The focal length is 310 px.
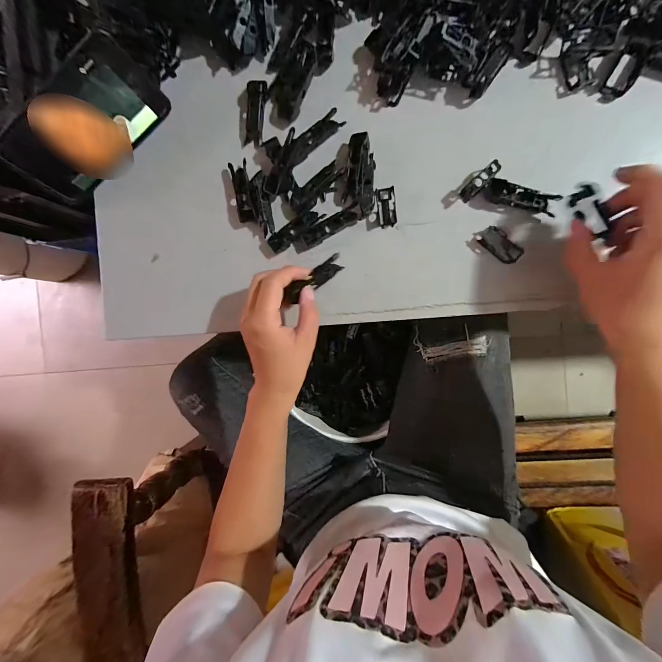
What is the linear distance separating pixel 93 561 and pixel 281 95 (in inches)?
24.72

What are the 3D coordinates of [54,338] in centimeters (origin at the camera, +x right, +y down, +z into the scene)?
(-104.9, 2.9, 116.3)

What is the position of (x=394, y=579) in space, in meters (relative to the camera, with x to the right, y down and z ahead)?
(0.050, 0.193, 0.239)

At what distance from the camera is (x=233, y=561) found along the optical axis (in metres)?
0.295

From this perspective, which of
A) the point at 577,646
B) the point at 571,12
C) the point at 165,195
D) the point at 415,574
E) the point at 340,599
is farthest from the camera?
the point at 165,195

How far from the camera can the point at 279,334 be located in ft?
0.889

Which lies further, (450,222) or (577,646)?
(450,222)

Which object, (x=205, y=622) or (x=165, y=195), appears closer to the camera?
(x=205, y=622)

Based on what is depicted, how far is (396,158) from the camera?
0.313 metres

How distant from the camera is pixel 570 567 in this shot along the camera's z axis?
430mm

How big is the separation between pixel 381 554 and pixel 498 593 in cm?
8.9

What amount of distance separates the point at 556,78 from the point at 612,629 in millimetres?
441

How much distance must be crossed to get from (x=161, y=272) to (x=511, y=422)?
57.7cm

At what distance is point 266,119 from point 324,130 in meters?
0.068

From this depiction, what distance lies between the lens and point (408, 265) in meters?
0.323

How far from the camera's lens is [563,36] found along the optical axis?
0.284 meters

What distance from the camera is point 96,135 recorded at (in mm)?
330

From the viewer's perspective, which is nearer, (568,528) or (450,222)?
(450,222)

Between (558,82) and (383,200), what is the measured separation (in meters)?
0.194

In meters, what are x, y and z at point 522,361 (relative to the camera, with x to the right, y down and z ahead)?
(0.476, 0.075, 0.761)

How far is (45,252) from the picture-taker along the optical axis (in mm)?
910

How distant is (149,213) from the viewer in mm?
447

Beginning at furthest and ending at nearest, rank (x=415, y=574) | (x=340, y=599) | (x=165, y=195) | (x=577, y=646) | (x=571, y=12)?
(x=165, y=195), (x=571, y=12), (x=415, y=574), (x=340, y=599), (x=577, y=646)
